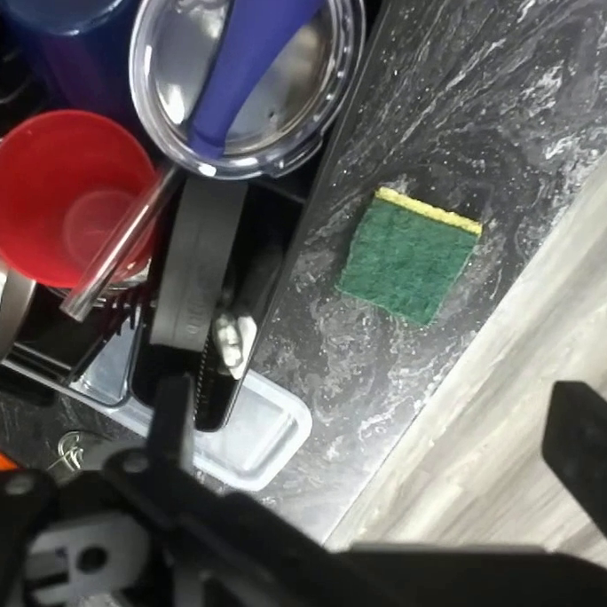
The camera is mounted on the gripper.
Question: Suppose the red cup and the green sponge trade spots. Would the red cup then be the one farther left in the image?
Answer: no

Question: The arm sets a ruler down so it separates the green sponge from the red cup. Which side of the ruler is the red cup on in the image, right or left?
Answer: left

